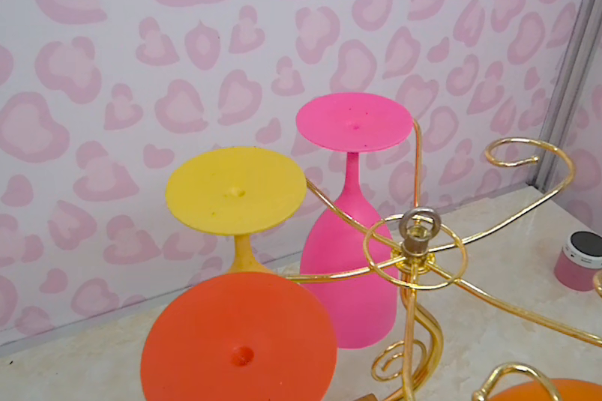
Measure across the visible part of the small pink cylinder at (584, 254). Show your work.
Actual size ≈ 8.1 cm
Endpoints: (566, 286), (597, 234)
Size in pixels = sqrt((597 - 566)^2 + (286 - 234)^2) = 61 px
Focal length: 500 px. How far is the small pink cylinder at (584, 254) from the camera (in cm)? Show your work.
Distance = focal length * actual size / size in pixels = 500 * 8.1 / 61 = 66.4 cm
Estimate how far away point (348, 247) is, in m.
0.365
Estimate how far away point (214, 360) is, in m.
0.197
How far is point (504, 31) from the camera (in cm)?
74.1
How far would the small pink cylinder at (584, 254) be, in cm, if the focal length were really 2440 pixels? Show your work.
Distance = focal length * actual size / size in pixels = 2440 * 8.1 / 61 = 324.0 cm
